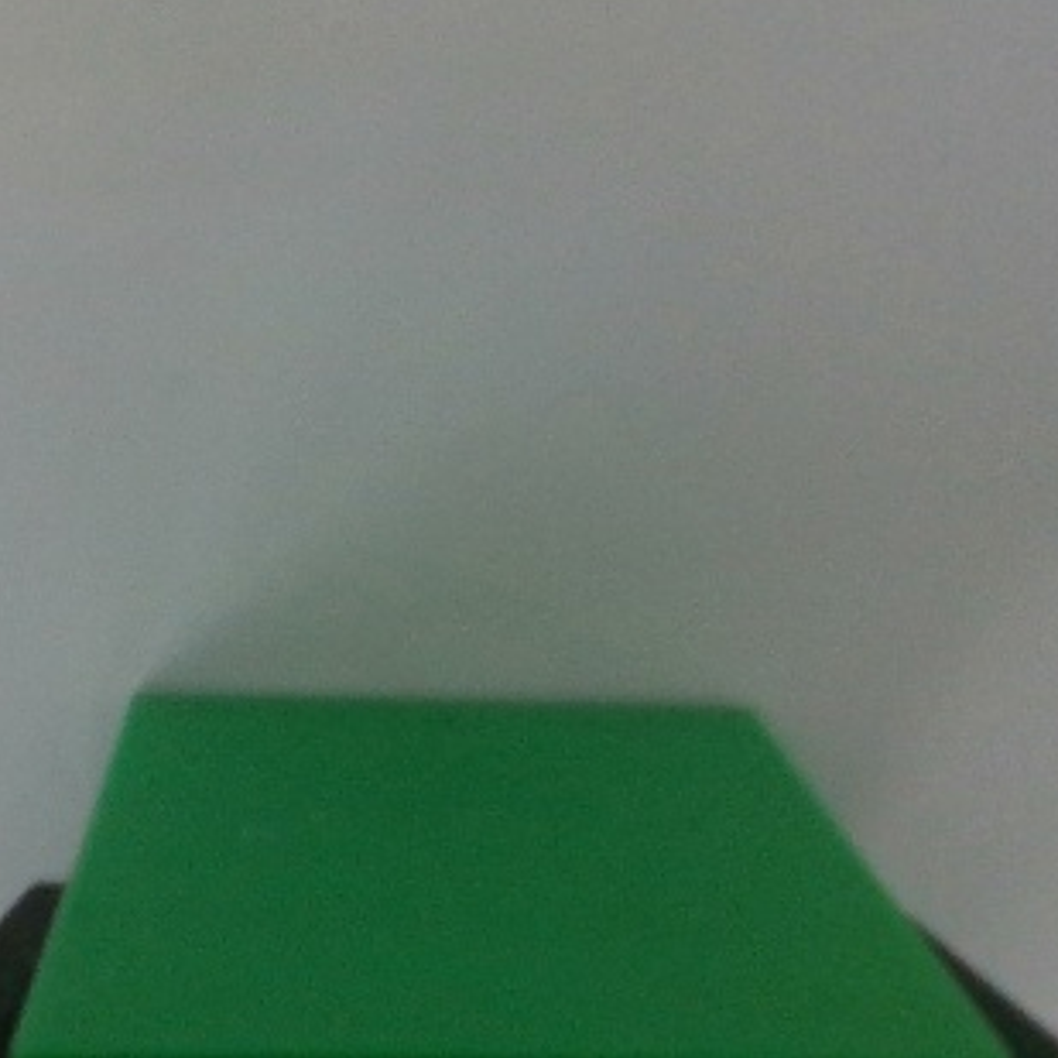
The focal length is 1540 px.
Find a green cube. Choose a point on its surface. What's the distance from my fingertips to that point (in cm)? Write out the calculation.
Where the fingertips would meet: pixel (442, 1010), depth ≈ 11.9 cm
Green cube: pixel (501, 946), depth ≈ 9.0 cm
Forward = object depth - fingertip depth = 9.0 - 11.9 = -2.9 cm
Right of the fingertips ≈ 0.2 cm
Down from the fingertips ≈ -1.2 cm
Distance = √(forward² + right² + down²) = √((-2.9)² + 0.2² + (-1.2)²) = 3.1 cm
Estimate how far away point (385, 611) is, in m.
0.119
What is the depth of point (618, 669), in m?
0.121
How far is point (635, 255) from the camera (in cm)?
11.3
